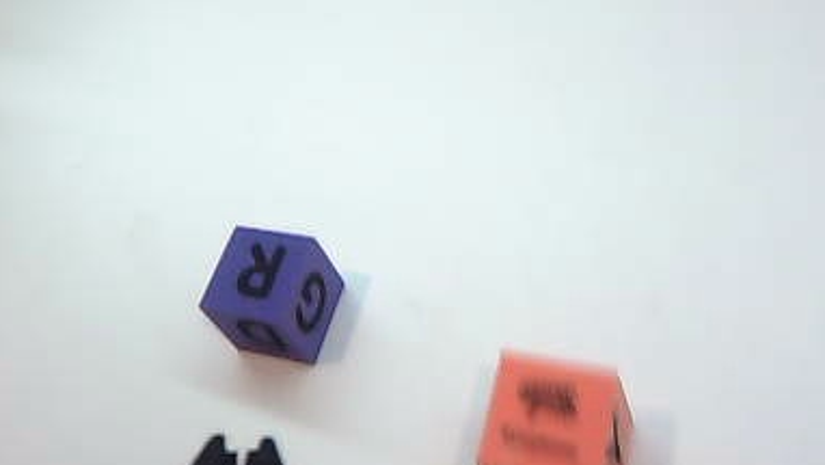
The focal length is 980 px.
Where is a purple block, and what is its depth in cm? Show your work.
Position in the image: (273, 293)
Opposite edges: (251, 350), (295, 234)
Span in pixels = sqrt((295 - 251)^2 + (350 - 234)^2) = 124 px
Physical span ≈ 6.7 cm
Depth = focal length * physical span / span in pixels = 980 * 6.7 / 124 = 53.0 cm
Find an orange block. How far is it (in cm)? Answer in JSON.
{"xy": [556, 440], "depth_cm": 40.3}
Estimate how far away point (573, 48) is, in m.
0.600
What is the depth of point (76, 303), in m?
0.608
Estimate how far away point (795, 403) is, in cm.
42.8
